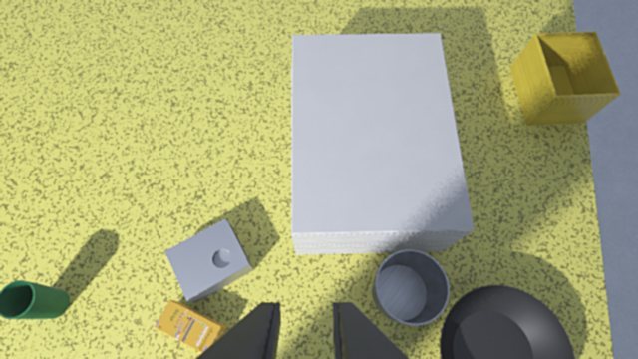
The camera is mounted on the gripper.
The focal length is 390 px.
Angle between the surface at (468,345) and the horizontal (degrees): 0°
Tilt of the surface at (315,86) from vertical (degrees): 90°
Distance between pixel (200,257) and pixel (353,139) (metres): 0.189 meters
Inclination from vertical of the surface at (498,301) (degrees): 40°
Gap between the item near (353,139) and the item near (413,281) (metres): 0.009 meters
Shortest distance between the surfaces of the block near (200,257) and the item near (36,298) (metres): 0.109 meters
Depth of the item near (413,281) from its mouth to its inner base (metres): 0.056 meters
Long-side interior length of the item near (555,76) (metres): 0.083 meters
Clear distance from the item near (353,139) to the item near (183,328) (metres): 0.099 meters
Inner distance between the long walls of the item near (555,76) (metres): 0.070 meters
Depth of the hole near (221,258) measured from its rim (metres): 0.007 meters
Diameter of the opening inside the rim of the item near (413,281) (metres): 0.063 meters
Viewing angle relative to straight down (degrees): 21°
